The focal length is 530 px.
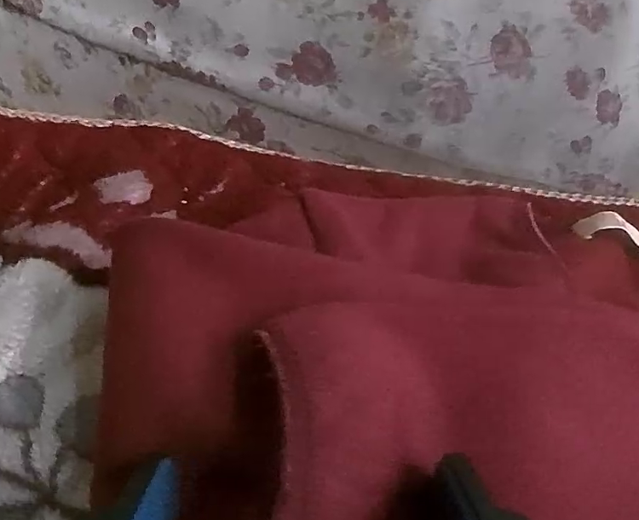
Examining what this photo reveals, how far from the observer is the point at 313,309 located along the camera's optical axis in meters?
0.137

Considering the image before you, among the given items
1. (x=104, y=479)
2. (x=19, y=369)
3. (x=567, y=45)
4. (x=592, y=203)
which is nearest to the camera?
(x=104, y=479)

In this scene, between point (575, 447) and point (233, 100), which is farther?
point (233, 100)

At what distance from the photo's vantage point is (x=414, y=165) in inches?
11.66

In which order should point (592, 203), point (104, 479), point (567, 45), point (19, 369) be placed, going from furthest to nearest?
point (592, 203) → point (567, 45) → point (19, 369) → point (104, 479)

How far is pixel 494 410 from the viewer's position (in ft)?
0.402

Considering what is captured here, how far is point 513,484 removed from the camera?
10.9 cm

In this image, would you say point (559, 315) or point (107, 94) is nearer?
point (559, 315)

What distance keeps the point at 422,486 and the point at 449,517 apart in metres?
0.012

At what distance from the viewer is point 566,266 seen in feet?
0.688

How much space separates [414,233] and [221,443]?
0.126 metres

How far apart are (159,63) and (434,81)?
15.3 cm

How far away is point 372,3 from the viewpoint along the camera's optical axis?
0.260 meters

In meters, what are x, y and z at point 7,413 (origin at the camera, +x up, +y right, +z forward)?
(-0.046, -0.099, 0.140)

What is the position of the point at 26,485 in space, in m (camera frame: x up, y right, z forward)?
(-0.064, -0.086, 0.126)

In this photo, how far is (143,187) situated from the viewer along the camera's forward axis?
0.237 metres

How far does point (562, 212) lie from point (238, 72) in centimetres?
19.8

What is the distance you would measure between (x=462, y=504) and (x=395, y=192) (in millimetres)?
204

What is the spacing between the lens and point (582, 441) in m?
0.120

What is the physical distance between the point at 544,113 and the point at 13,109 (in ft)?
1.065

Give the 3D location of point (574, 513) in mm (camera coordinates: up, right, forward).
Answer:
(-60, 63, 106)

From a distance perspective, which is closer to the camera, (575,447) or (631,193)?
(575,447)

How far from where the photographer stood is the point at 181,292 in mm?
144
